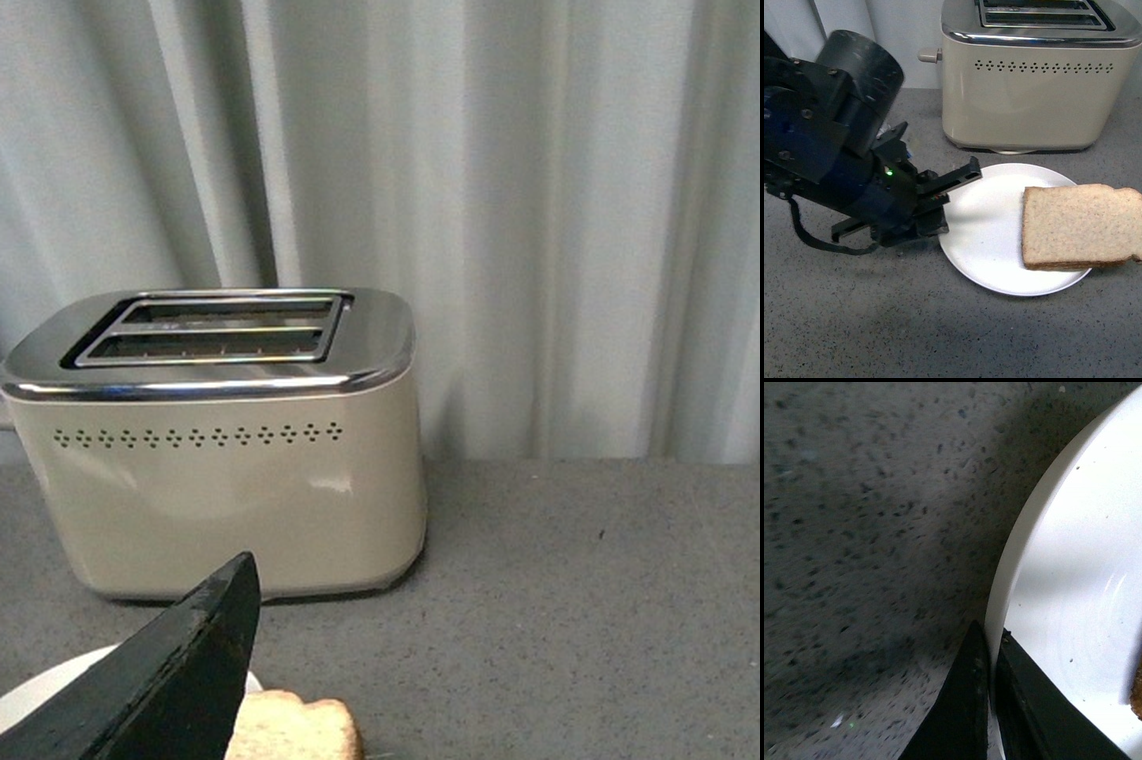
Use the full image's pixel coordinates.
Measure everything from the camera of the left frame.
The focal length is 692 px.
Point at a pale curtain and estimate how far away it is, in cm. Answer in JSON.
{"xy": [644, 220], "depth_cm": 53.1}
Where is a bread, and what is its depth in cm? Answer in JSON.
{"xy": [289, 757], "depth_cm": 31.2}
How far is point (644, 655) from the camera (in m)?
0.44
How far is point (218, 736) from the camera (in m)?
0.09
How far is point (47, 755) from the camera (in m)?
0.06
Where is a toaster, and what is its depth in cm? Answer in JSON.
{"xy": [222, 444], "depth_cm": 40.9}
